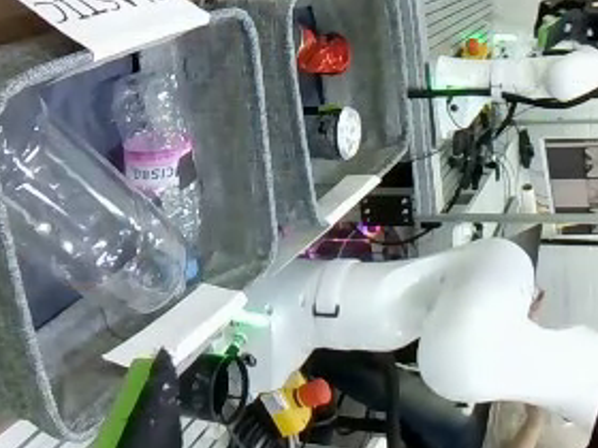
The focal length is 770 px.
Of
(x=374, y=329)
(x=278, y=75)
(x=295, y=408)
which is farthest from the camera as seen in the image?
(x=295, y=408)

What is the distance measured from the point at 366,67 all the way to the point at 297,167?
0.276 m

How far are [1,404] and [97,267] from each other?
15.3 cm

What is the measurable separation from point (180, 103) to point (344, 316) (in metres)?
0.384

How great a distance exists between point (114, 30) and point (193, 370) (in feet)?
1.660

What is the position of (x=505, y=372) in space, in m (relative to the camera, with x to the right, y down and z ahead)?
(0.220, 0.160, 0.802)

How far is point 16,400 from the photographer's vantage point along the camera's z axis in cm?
44.0

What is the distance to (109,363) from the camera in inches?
20.36

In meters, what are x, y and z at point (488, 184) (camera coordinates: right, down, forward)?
(0.610, -0.126, 2.452)

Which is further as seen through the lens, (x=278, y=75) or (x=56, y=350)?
(x=278, y=75)

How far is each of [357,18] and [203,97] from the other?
1.111ft

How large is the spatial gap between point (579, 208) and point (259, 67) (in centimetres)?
246.4

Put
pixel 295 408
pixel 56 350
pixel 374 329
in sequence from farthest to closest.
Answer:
pixel 295 408 → pixel 374 329 → pixel 56 350

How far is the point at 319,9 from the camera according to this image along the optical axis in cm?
89.9

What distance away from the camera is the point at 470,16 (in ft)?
7.861

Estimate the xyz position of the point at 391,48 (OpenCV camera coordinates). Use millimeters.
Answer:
(110, -209, 899)

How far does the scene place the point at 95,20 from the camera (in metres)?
0.456

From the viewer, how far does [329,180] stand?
85.8 cm

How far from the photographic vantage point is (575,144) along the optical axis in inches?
107.25

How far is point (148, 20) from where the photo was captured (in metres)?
0.485

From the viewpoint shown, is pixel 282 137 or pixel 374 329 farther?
pixel 374 329

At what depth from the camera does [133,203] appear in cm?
61.0

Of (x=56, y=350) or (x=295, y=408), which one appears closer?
(x=56, y=350)
